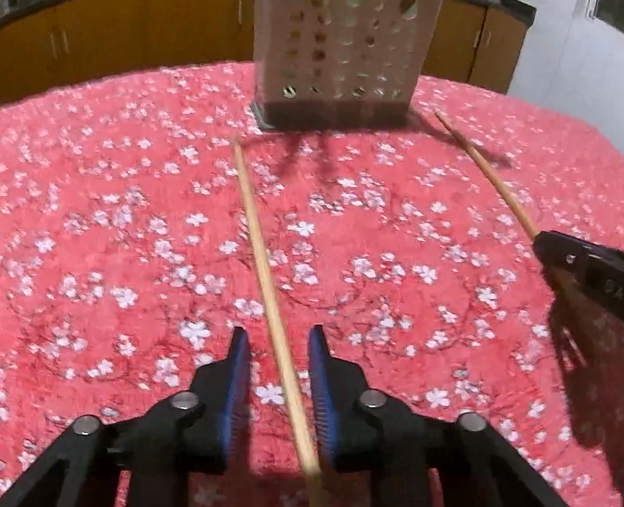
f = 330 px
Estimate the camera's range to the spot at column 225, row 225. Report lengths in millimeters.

Around 167 mm.

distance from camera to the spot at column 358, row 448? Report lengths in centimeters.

Around 6.7 cm.

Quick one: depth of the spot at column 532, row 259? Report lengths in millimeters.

Around 183 mm.

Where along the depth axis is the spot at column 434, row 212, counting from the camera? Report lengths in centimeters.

Around 19.5 cm.

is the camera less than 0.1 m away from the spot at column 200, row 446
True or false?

True.

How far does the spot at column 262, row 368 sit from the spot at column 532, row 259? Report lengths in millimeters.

Around 180 mm.

